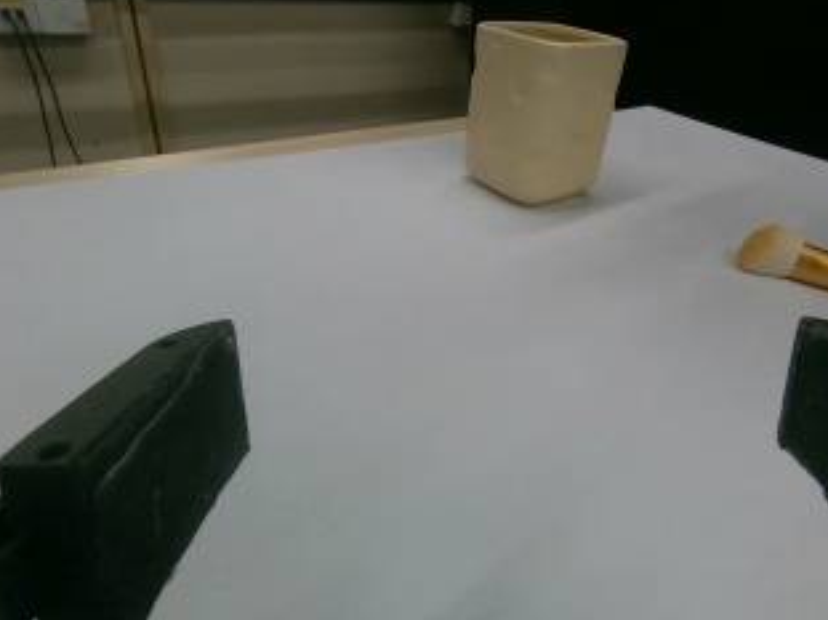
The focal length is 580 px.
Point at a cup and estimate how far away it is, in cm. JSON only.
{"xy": [547, 65], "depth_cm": 35.1}
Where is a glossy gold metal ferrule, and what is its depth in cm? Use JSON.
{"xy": [826, 270], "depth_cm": 33.6}
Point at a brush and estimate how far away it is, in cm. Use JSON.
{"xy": [773, 256], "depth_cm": 34.4}
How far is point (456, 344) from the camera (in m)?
0.265
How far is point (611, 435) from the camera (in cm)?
22.5
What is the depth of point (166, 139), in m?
1.431
